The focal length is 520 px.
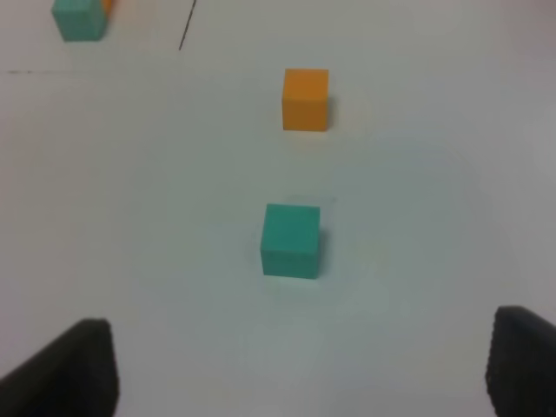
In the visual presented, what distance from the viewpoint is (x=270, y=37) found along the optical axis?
0.58m

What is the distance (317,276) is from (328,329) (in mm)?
43

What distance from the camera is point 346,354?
13.87 inches

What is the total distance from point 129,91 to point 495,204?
1.187 feet

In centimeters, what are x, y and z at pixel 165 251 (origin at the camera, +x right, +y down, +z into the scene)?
(-8.7, 3.1, 41.1)

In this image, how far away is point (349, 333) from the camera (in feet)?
1.19

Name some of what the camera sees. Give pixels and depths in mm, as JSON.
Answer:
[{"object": "teal cube", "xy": [291, 241], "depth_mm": 369}, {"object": "orange cube", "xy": [306, 99], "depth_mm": 455}]

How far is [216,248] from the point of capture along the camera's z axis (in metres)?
0.41

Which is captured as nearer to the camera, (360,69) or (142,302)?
(142,302)

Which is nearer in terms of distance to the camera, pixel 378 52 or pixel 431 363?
pixel 431 363

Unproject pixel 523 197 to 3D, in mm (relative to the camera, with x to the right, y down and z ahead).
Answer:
(200, -12, 427)

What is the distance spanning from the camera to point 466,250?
398 mm

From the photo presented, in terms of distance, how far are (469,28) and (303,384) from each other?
0.43m

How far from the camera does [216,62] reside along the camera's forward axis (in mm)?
557

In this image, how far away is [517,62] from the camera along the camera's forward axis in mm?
532

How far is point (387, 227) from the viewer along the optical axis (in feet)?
1.36

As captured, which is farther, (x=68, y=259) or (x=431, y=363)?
(x=68, y=259)

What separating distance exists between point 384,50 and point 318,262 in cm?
27.3
